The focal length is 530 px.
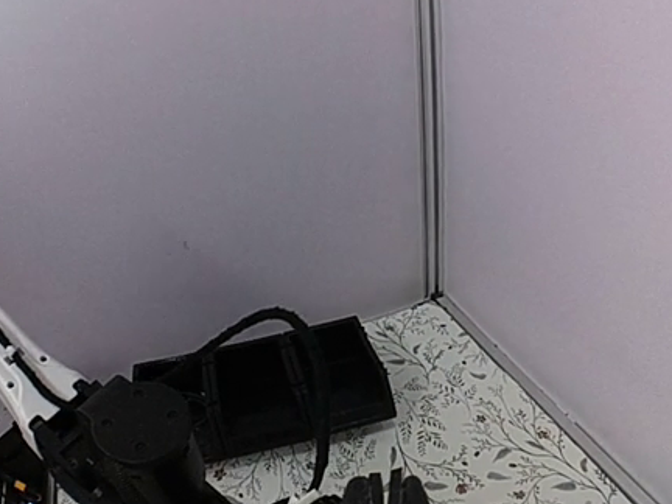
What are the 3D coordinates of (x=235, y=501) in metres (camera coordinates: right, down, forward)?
(-0.134, 0.325, 0.635)

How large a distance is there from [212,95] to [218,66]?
0.147 feet

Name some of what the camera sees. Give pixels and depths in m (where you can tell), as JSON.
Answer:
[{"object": "table", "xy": [501, 462], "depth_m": 0.644}, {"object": "black tray", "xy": [276, 377]}]

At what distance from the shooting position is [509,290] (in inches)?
31.25

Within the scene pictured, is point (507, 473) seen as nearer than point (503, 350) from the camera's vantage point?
Yes

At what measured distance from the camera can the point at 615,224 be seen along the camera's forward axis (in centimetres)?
54.3

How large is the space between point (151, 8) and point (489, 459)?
2.530 ft

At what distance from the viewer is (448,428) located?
2.327ft

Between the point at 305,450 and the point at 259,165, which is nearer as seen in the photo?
the point at 305,450

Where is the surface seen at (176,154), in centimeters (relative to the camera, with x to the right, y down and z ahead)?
(-24.2, -14.4, 77.0)

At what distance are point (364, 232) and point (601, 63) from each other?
53.1 centimetres

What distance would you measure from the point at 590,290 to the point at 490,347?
0.898 ft

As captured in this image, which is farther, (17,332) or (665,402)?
(665,402)

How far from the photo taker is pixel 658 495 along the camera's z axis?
54.0cm

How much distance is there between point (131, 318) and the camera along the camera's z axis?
0.861 metres

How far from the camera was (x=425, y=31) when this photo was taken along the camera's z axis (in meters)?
0.795

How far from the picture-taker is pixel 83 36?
2.115 ft

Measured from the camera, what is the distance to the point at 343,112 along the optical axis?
2.721 feet
